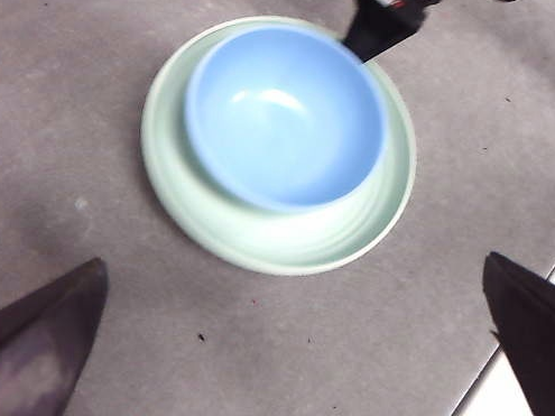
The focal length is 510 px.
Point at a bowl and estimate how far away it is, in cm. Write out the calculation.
Pixel: (285, 112)
Edge pixels: (246, 31), (322, 204)
Span in pixels = sqrt((322 - 246)^2 + (204 - 31)^2) = 189 px
Actual span ≈ 14.2 cm
Distance = focal length * actual span / span in pixels = 510 * 14.2 / 189 = 38.3 cm
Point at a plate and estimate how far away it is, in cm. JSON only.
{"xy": [315, 241], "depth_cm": 37.2}
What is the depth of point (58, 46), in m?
0.47
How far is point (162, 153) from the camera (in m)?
0.37
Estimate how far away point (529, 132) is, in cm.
51.8
